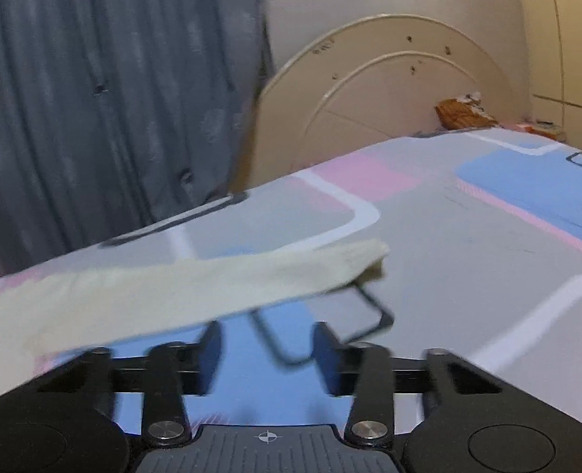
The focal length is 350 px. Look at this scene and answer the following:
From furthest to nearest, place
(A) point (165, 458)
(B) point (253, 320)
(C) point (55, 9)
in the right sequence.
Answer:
(C) point (55, 9) → (B) point (253, 320) → (A) point (165, 458)

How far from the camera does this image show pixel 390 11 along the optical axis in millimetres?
1377

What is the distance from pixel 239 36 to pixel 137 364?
1290 millimetres

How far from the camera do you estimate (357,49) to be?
138.3cm

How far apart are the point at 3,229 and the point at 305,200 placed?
1.337m

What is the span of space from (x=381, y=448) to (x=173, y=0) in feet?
4.613

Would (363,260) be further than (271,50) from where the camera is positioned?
No

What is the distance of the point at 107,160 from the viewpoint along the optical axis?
3.971ft

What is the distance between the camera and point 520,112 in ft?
6.230

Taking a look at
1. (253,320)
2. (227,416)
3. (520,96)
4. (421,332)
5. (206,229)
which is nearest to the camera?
(227,416)

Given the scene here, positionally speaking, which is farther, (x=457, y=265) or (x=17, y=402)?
(x=457, y=265)

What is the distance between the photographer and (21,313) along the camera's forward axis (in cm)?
35.8

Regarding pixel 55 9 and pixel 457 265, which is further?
pixel 55 9

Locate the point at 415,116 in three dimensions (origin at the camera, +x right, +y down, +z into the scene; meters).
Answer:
(0.639, -0.609, 1.608)

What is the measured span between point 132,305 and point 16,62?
1216 mm

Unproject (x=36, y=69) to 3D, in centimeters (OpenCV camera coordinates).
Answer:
(-93.4, -64.1, 92.1)

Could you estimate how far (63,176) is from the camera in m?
1.125

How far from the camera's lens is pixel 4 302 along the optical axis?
38.5 centimetres

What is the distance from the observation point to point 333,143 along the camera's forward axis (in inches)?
59.66

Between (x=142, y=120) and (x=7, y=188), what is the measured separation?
619mm

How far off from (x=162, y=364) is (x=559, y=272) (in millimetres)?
376

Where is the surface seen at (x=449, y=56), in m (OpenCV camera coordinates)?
(0.858, -0.958, 1.529)

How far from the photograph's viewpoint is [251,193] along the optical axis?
56.3cm
